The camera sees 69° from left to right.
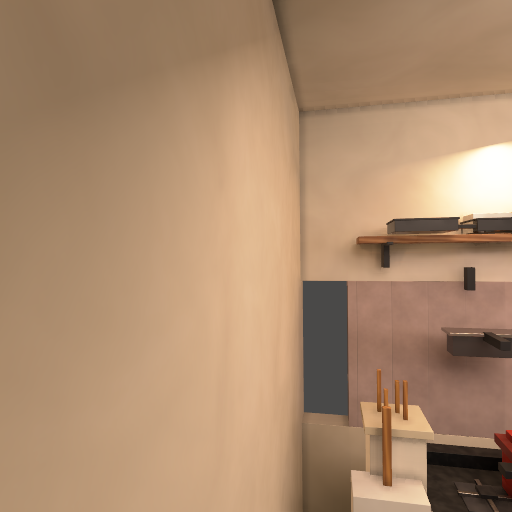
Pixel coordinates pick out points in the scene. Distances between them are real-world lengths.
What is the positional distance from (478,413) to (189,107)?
223.0cm

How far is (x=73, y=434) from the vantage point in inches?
10.88

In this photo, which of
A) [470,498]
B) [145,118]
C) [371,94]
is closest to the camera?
[145,118]

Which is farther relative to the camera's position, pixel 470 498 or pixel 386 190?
pixel 386 190

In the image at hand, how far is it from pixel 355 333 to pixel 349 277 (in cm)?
32.3

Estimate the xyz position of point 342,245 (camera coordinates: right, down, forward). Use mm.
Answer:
(500, -61, 2132)

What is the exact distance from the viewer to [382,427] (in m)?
1.335

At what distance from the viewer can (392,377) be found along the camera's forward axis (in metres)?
2.079

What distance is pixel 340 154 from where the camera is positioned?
213.3 centimetres

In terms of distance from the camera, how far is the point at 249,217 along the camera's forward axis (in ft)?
2.837

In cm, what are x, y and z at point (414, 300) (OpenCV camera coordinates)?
(88.2, 24.8, 205.3)

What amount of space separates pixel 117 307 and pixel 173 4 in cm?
38.1

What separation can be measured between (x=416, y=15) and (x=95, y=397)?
156.6cm

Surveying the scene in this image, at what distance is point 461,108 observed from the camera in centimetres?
200.1

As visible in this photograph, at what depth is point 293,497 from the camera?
171.6 cm

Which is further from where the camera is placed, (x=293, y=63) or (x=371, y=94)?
(x=371, y=94)

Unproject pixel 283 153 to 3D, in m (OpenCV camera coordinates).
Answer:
(0.110, -0.410, 1.474)

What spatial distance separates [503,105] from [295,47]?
124.0 centimetres

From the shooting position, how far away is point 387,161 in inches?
81.90

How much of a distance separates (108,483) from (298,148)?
6.624 ft

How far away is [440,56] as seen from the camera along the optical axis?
1585mm

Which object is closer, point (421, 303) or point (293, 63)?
point (293, 63)

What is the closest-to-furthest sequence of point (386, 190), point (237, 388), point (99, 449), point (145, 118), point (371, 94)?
point (99, 449), point (145, 118), point (237, 388), point (371, 94), point (386, 190)
